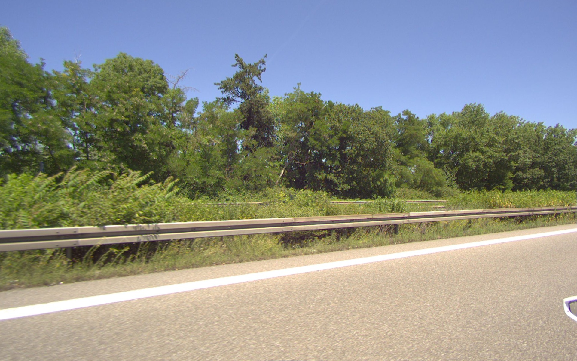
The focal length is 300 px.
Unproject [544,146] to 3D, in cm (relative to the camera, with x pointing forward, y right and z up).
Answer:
(7003, 6003, 834)

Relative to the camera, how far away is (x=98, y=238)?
15.9 ft

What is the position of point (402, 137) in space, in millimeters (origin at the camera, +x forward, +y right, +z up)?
(56514, 21365, 8299)

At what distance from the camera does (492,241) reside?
8052mm

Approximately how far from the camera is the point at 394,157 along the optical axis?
46.5 m

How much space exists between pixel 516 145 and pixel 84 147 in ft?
220

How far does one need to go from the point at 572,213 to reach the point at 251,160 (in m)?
27.4

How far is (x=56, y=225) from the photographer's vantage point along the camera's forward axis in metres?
5.00

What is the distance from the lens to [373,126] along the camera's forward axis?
3853 cm

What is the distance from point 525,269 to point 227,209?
590cm

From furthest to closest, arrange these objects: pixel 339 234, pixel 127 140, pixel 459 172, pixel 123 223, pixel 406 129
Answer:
pixel 459 172
pixel 406 129
pixel 127 140
pixel 339 234
pixel 123 223

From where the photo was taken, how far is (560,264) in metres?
5.79

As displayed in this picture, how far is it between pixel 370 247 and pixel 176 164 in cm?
2563

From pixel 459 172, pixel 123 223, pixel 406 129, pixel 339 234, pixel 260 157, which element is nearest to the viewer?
pixel 123 223

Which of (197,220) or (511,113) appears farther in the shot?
(511,113)

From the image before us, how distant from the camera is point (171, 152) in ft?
97.3

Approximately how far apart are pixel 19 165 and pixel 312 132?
30.9 meters

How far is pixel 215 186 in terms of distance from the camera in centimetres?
3212

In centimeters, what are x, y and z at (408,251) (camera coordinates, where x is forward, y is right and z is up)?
(658, 262, -147)

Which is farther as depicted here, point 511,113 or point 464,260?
point 511,113

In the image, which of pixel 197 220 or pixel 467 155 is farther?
pixel 467 155

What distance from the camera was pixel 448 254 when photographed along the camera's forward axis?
251 inches

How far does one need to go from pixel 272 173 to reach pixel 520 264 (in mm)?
33575
